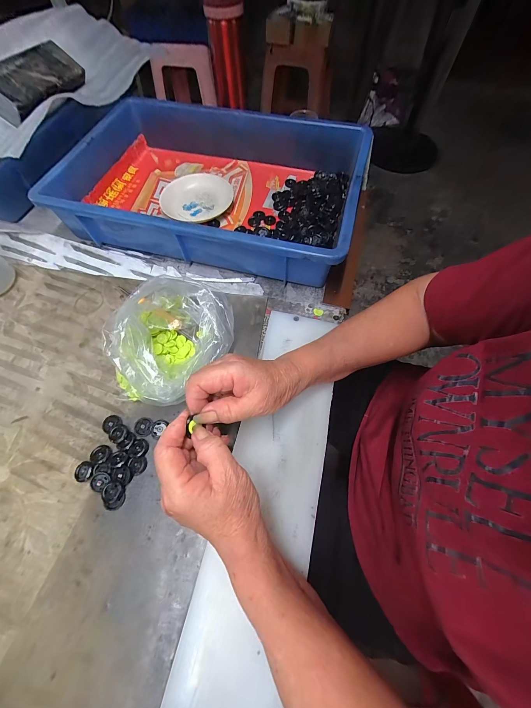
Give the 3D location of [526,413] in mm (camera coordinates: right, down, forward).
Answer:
(175, 40, 182)

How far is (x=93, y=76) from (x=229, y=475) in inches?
26.49

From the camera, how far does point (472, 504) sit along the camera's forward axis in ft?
0.602

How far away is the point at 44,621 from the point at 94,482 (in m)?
0.109

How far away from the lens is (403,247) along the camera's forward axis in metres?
1.202

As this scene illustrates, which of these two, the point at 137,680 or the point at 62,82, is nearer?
the point at 137,680

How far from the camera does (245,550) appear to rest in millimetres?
197

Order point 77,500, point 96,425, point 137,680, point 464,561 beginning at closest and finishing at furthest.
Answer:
1. point 464,561
2. point 137,680
3. point 77,500
4. point 96,425

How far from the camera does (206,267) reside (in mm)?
408

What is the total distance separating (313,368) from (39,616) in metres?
0.324

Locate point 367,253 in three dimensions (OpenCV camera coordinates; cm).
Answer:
(44.8, -44.2, 119.9)

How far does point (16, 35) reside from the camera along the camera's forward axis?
1.434 feet

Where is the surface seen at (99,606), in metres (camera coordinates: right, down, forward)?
(-0.145, 0.221, 0.240)

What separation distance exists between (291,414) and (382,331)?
13.1 centimetres

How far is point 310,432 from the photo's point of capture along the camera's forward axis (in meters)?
0.295

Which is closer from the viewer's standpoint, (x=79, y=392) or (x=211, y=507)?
(x=211, y=507)

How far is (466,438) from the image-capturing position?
21.3 centimetres

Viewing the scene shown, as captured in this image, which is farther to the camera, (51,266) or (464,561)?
(51,266)

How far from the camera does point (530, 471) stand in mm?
176

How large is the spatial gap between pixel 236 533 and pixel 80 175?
1.711 ft

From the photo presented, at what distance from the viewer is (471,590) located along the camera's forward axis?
181 millimetres

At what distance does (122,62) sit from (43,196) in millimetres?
354

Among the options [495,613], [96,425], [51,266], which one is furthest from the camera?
[51,266]
